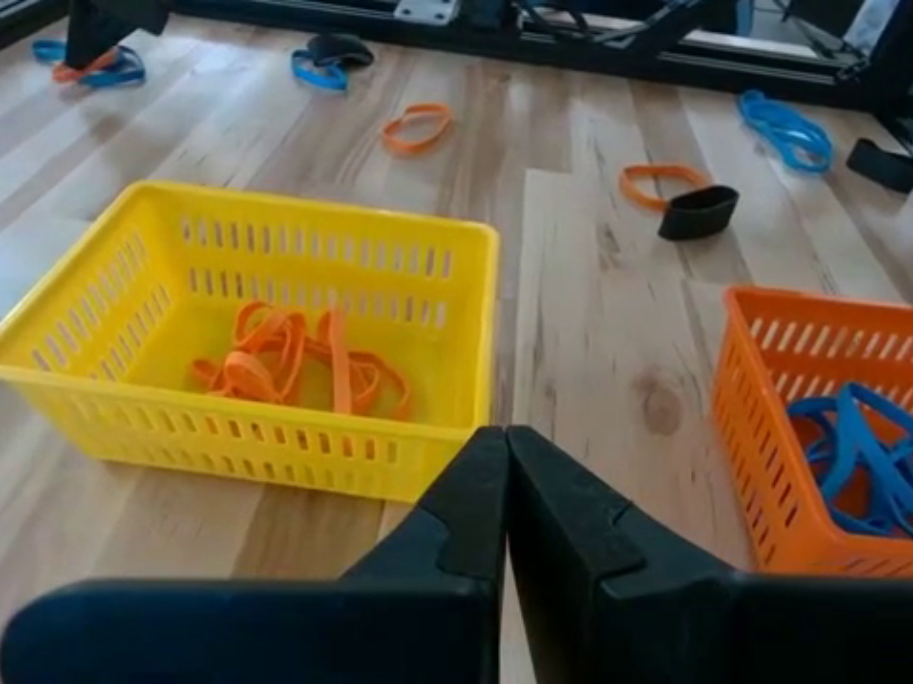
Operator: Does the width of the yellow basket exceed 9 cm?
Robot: yes
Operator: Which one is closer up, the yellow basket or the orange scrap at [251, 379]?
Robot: That's the orange scrap.
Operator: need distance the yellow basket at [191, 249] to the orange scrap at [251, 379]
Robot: 8.4 cm
